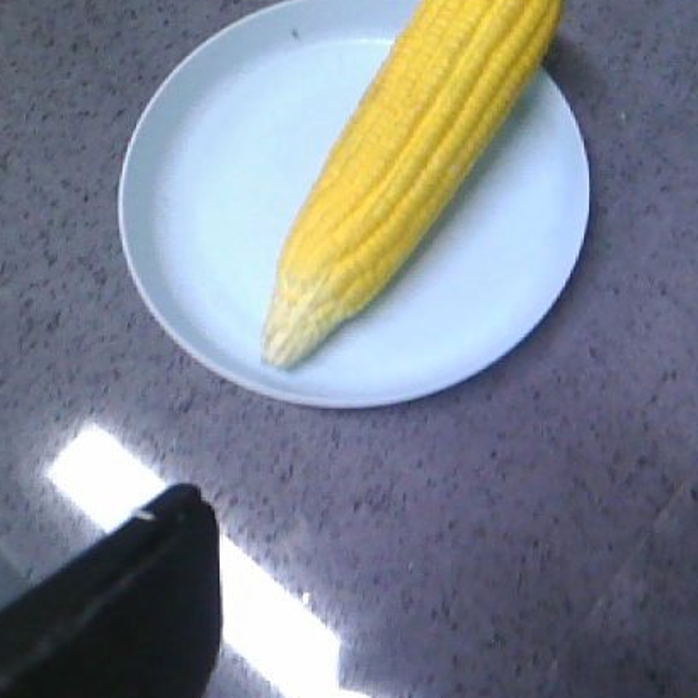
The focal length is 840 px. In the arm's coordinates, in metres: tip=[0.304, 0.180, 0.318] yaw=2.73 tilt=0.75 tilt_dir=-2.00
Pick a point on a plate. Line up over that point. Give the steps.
Plate: at (235, 133)
Going straight down, the gripper lands at: (473, 608)
Gap right in the picture ≈ -0.097 m
Gap up in the picture ≈ 0.191 m
Picture right, in the arm's axes = (cos(yaw), sin(yaw)) = (cos(2.73), sin(2.73)) = (-0.916, 0.400)
Picture up, in the arm's axes = (-sin(yaw), cos(yaw)) = (-0.400, -0.916)
Move = gap right × picture right + gap up × picture up = -0.097 × (-0.916, 0.400) + 0.191 × (-0.400, -0.916) = (0.012, -0.214) m
Target = tip + move = (0.304, 0.180) + (0.012, -0.214) = (0.316, -0.034) m
Length of the move = √(0.012² + (-0.214)²) = 0.214 m
Lined up before the move (within 0.02 m)? 0.214 ≥ 0.02, so no
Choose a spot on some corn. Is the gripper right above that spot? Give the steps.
Corn: at (451, 80)
Going straight down, the gripper lands at: (473, 608)
Gap right in the picture ≈ -0.004 m
Gap up in the picture ≈ 0.178 m
Picture right, in the arm's axes = (cos(yaw), sin(yaw)) = (cos(2.73), sin(2.73)) = (-0.916, 0.400)
Picture up, in the arm's axes = (-sin(yaw), cos(yaw)) = (-0.400, -0.916)
Move = gap right × picture right + gap up × picture up = -0.004 × (-0.916, 0.400) + 0.178 × (-0.400, -0.916) = (-0.068, -0.165) m
Target = tip + move = (0.304, 0.180) + (-0.068, -0.165) = (0.236, 0.015) m
Length of the move = √((-0.068)² + (-0.165)²) = 0.178 m
Lined up (within 0.02 m)? 0.178 ≥ 0.02, so no
